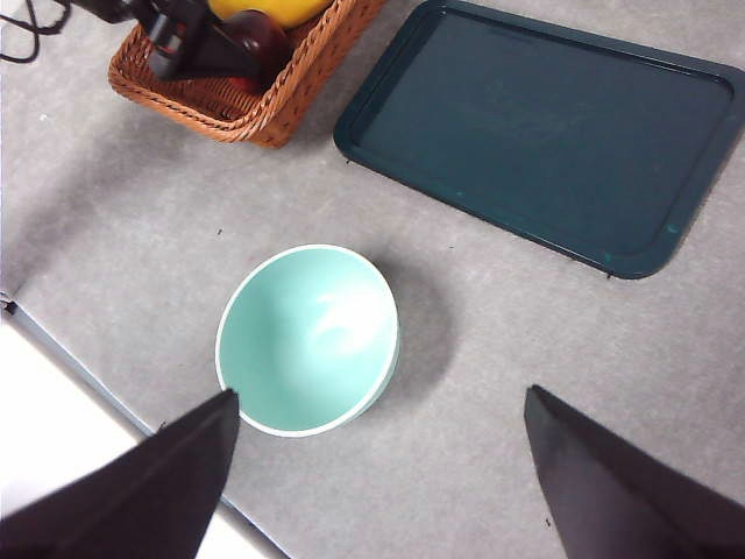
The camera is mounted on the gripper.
Question: Left or right of the gripper: the dark green tray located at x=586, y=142? Reply in plain English.
Answer: Confirmed: right.

Question: In the wrist-mounted camera's frame, is an up or a down shift needed to point at the dark green tray? Reply in plain English.
Answer: In the picture, up.

Question: left/right distance from the fingertips to the teal bowl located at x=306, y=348
Reply in plain English.
Answer: Roughly 5.4 cm left.

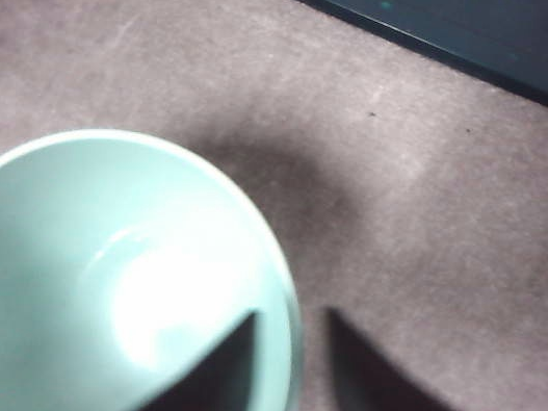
Question: Left or right of the gripper: the teal bowl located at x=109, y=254? Reply in plain English.
Answer: Confirmed: left.

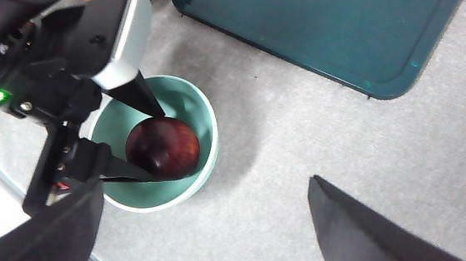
Question: Left or right of the gripper: the teal bowl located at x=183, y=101? Reply in plain English.
Answer: Confirmed: left.

